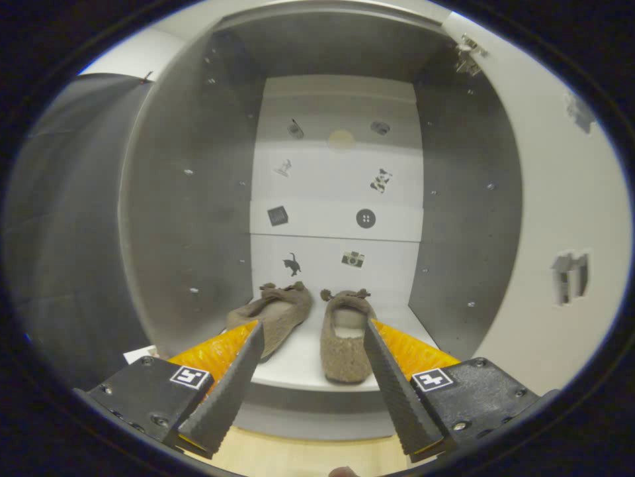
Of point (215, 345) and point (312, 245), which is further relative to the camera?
point (312, 245)

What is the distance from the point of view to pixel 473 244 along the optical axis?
0.215 m

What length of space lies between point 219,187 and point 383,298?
15.32 inches

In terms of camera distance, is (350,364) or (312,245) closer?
(350,364)

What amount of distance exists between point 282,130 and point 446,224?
37.1cm

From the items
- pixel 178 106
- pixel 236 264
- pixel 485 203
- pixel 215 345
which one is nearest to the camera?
pixel 215 345

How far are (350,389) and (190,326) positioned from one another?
8.40 inches

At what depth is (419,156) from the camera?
0.369 m

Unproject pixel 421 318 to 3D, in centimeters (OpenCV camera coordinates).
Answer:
(19.4, 16.9, 33.4)

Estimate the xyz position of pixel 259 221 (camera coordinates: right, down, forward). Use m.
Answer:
(-0.115, -0.039, 0.411)

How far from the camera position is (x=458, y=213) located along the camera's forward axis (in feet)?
0.845

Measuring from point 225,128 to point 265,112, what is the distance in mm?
165

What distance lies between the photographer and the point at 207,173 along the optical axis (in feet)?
0.809

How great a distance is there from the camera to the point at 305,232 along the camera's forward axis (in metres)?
0.409

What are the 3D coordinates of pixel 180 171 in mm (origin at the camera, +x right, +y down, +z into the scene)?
(-154, -87, 191)

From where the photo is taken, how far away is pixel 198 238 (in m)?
0.244

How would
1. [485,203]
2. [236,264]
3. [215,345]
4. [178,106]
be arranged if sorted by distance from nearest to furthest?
1. [215,345]
2. [178,106]
3. [485,203]
4. [236,264]

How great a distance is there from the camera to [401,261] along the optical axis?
0.404 metres

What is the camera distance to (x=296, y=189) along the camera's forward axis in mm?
398

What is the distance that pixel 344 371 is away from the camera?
6.96 inches

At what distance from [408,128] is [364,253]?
12.58 inches

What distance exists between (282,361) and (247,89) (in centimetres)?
50.5

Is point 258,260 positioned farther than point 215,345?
Yes
